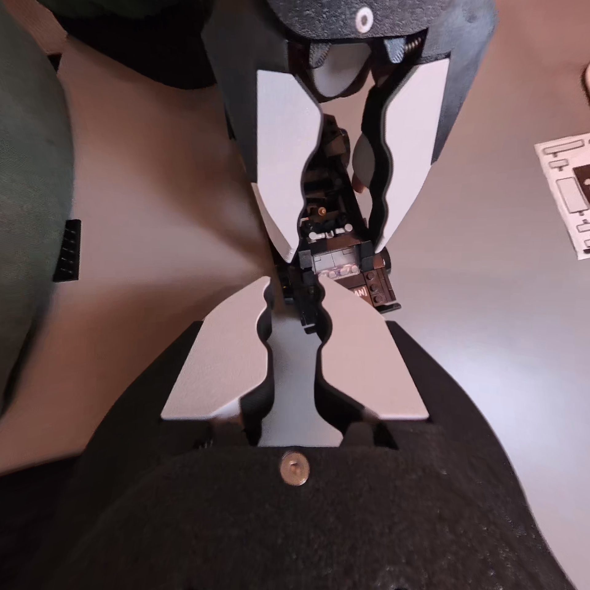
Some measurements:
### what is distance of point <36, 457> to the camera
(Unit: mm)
About 160 mm from the camera.

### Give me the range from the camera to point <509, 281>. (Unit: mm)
Approximately 195 mm.

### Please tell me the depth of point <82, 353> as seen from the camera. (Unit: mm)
That's 174 mm.

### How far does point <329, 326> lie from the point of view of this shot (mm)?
That's 92 mm.

